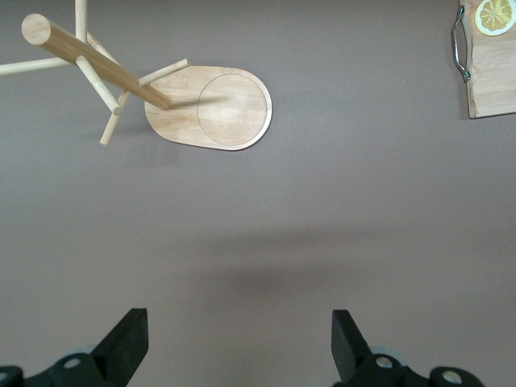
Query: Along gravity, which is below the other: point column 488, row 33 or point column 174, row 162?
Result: Point column 174, row 162.
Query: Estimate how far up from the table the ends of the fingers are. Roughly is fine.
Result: 38 cm.
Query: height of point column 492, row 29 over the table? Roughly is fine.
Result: 2 cm.
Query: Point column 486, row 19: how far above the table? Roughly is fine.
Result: 2 cm.
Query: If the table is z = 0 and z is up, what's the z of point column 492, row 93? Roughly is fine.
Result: 2 cm.
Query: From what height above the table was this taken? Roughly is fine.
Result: 54 cm.
